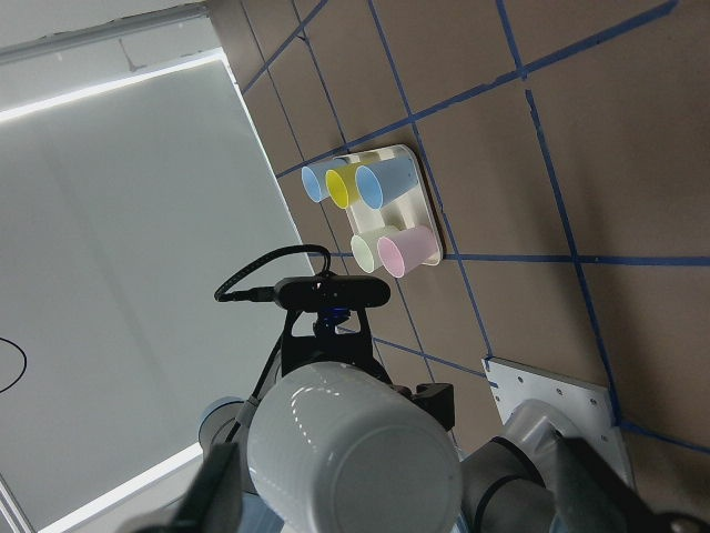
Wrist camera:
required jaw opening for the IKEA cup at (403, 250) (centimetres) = 6.4
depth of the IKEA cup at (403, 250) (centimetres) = 84.9
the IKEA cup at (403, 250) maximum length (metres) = 0.099
